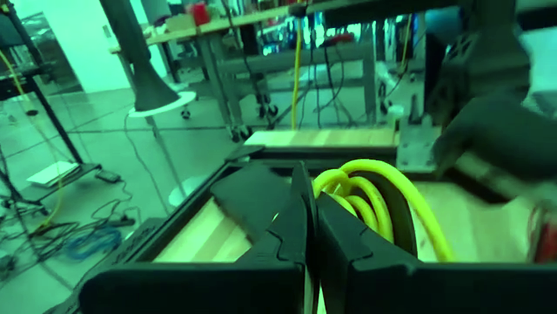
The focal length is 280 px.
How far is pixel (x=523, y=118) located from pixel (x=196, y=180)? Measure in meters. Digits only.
2.0
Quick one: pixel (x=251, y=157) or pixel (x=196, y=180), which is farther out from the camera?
pixel (x=196, y=180)
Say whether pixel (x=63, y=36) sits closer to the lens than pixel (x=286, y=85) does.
no
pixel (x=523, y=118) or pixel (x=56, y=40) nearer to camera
pixel (x=523, y=118)
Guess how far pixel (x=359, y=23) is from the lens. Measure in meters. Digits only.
0.7
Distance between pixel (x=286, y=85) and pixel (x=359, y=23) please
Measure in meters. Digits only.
1.7
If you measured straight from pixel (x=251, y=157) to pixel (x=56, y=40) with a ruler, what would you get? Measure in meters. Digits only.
5.7
